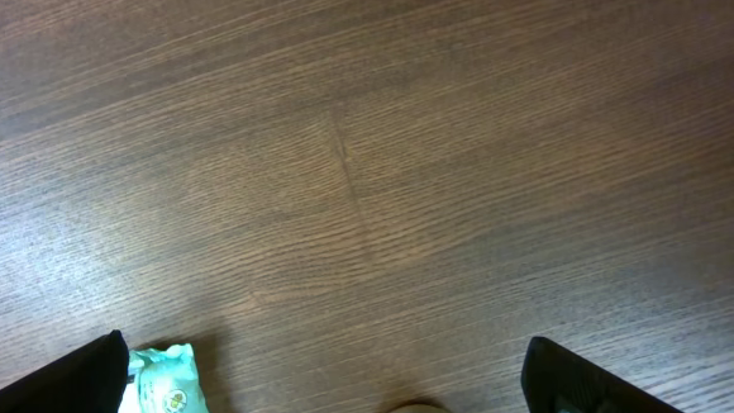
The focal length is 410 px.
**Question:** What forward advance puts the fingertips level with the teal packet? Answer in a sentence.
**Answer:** The remaining forward travel before the fingers are even with the teal packet is 8.3 centimeters.

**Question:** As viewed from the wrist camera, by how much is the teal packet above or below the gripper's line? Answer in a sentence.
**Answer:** Looking through the wrist camera, the vertical separation between the gripper's forward line and the teal packet is 10.7 centimeters down.

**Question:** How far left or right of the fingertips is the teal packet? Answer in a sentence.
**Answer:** Lining my fingers up with the teal packet takes a sideways move of 8.5 centimeters to the left.

